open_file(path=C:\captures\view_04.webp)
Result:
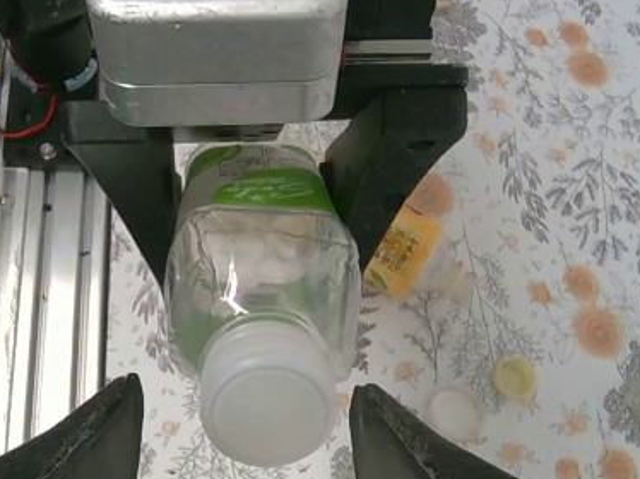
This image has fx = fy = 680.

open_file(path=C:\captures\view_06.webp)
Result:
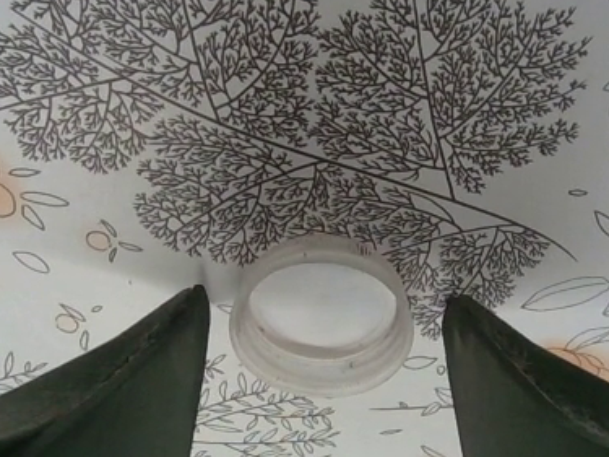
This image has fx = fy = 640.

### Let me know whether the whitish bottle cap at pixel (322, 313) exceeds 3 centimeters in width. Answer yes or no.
Yes.

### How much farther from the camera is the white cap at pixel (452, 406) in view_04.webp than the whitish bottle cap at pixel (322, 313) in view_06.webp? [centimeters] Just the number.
33.7

